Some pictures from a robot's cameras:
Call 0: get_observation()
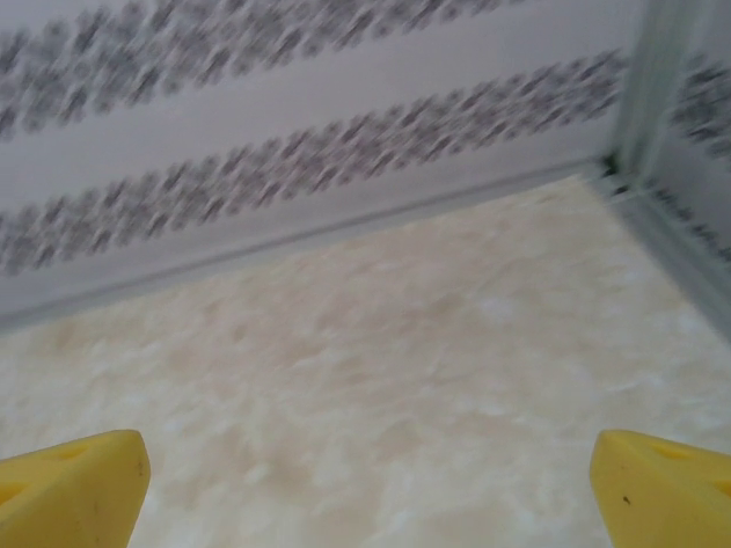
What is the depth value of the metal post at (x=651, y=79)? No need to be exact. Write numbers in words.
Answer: four hundred twenty-four millimetres
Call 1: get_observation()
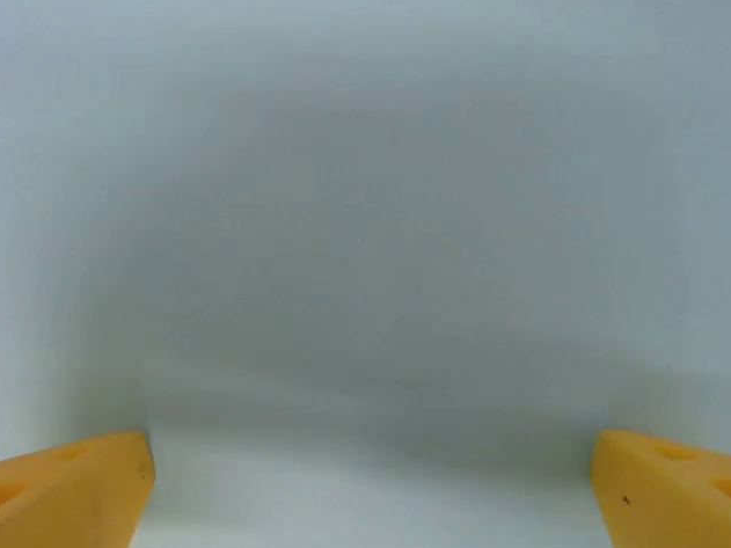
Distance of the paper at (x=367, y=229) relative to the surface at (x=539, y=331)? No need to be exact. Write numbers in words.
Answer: thirty-nine millimetres
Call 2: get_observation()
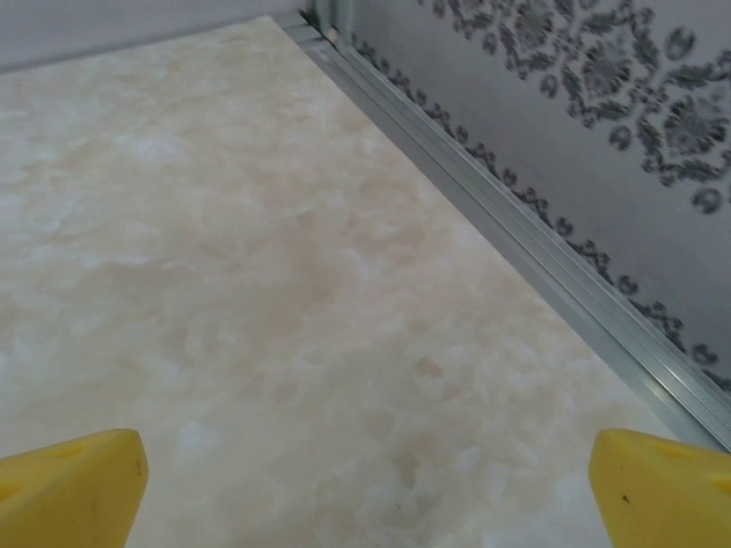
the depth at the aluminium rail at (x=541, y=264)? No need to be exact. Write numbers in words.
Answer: two hundred sixty-seven millimetres
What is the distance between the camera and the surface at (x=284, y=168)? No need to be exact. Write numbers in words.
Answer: two hundred eighty-nine millimetres
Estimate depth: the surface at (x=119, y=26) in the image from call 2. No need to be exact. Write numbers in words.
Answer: three hundred forty-four millimetres
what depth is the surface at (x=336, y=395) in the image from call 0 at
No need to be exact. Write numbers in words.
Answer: three hundred fifty millimetres
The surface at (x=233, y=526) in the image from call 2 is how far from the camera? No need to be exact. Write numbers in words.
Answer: one hundred seventy-two millimetres
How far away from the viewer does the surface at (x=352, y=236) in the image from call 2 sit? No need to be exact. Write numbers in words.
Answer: two hundred sixty-two millimetres
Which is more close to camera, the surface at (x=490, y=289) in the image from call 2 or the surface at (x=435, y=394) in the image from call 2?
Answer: the surface at (x=435, y=394) in the image from call 2
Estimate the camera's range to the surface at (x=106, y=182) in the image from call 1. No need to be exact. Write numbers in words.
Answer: eighty-four millimetres
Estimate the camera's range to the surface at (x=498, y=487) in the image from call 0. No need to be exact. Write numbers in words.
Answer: two hundred ninety-two millimetres
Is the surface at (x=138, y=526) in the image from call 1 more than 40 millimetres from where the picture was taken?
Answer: yes
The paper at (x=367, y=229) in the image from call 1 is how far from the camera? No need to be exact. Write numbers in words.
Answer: eighty-six millimetres
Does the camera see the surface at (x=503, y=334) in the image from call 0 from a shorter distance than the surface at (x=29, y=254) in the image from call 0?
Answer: yes
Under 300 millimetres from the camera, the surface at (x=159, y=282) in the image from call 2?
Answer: yes
